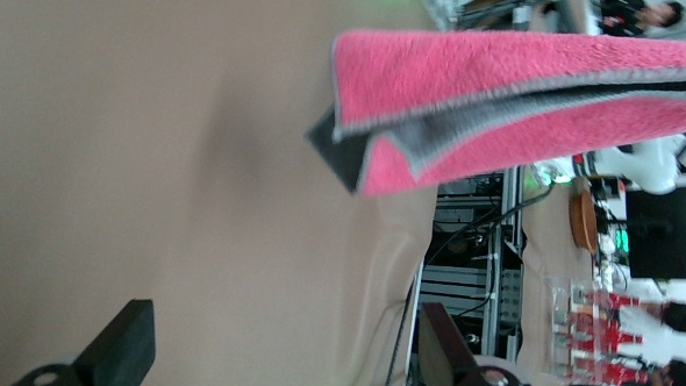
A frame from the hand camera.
jaw alignment to the towel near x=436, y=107 - 9 centimeters to the right, then 7 centimeters up.
TCP approach offset of the towel - 14 centimeters.
